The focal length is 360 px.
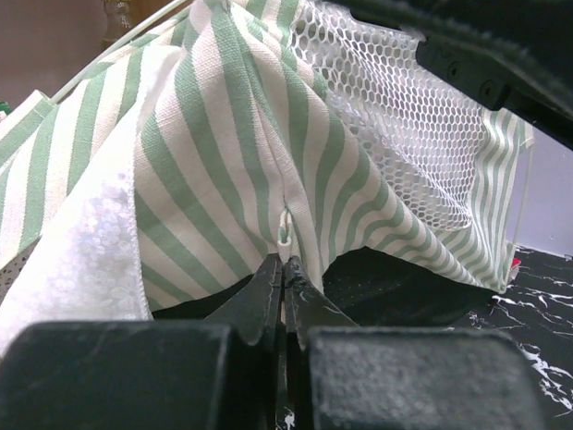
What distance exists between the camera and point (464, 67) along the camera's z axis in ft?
0.389

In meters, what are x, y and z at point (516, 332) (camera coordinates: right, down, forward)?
(0.294, 0.150, 0.456)

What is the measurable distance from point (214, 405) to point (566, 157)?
726 mm

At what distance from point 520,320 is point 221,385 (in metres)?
0.553

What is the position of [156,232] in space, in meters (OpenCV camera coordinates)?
(-0.054, 0.007, 0.151)

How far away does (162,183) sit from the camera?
5.56 inches

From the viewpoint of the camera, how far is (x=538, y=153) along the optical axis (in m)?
0.600

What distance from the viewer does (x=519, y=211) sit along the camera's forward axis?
651 mm

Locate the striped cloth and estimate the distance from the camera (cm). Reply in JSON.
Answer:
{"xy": [221, 157], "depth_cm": 14.3}

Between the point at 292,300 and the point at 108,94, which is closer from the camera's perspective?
the point at 292,300

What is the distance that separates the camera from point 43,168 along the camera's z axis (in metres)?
0.175

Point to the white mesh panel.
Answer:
[405,129]

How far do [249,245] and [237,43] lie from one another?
0.084m

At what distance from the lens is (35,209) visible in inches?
6.84

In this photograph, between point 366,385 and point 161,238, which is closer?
point 366,385

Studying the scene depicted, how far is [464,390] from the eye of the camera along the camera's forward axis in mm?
31

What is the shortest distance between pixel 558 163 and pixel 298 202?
2.077 ft

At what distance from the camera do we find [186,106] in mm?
132
